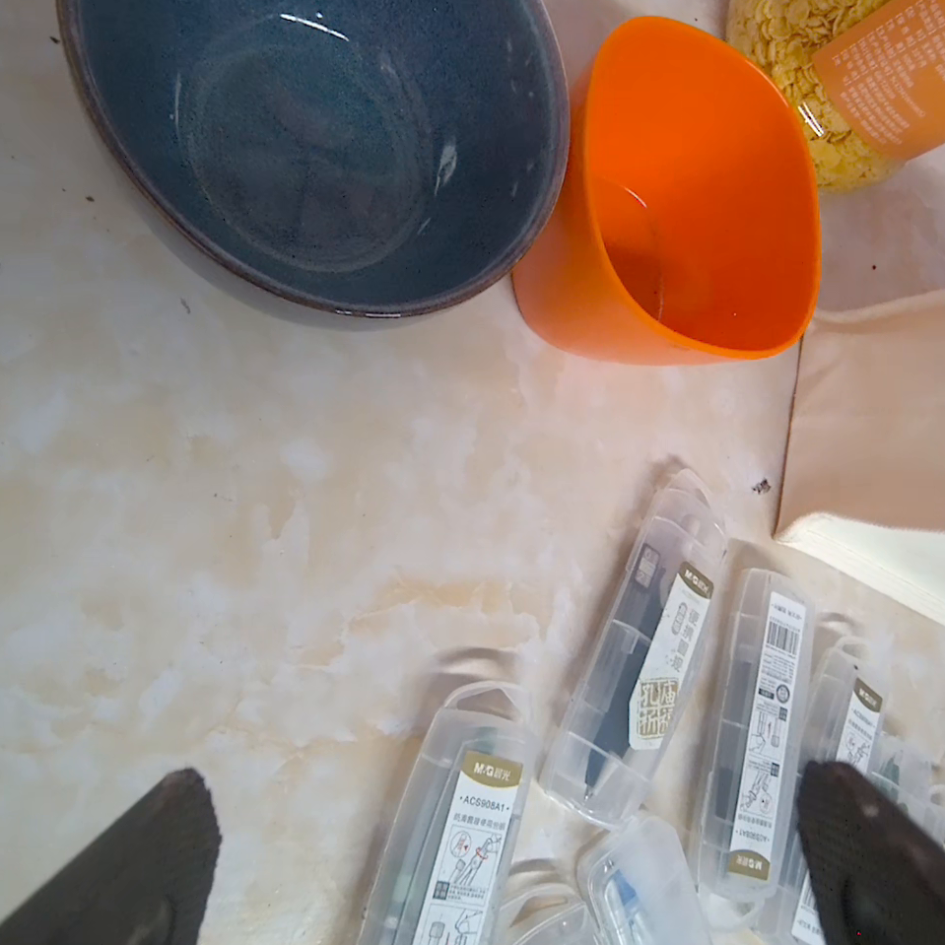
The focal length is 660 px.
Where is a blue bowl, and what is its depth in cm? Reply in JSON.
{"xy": [311, 53], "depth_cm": 23.0}
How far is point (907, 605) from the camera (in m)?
0.373
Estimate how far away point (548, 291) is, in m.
0.240
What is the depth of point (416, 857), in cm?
21.4
